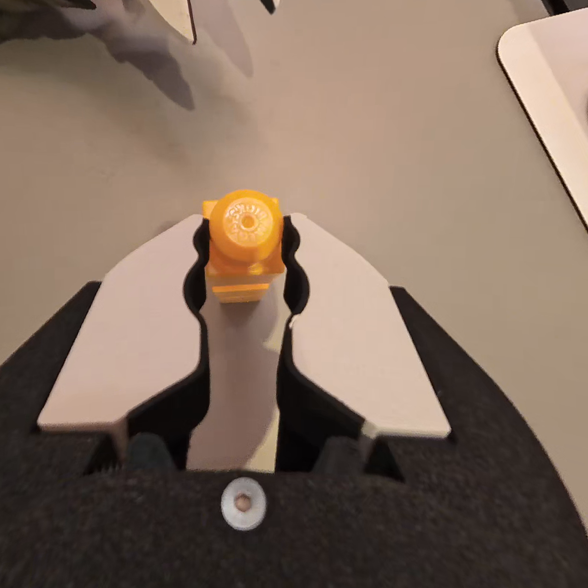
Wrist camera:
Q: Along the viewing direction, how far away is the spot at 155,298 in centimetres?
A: 8.6 centimetres
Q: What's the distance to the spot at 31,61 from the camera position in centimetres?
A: 26.8 centimetres
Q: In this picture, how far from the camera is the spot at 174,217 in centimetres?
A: 27.4 centimetres
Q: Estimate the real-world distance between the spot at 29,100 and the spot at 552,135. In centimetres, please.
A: 43.6 centimetres
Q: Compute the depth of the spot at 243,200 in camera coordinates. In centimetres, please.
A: 12.5 centimetres
